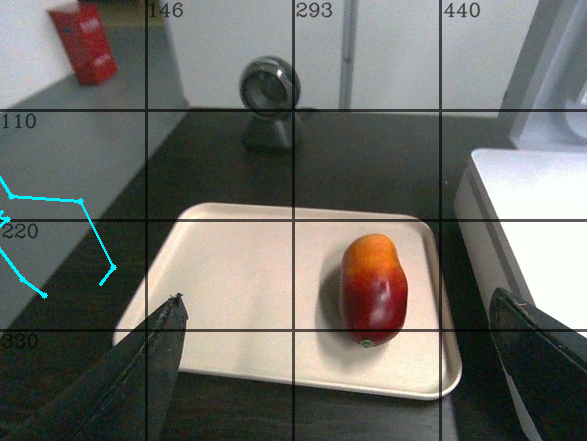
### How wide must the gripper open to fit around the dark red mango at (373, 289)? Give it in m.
0.058

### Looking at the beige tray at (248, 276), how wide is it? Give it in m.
0.305

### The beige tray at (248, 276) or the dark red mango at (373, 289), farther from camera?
beige tray

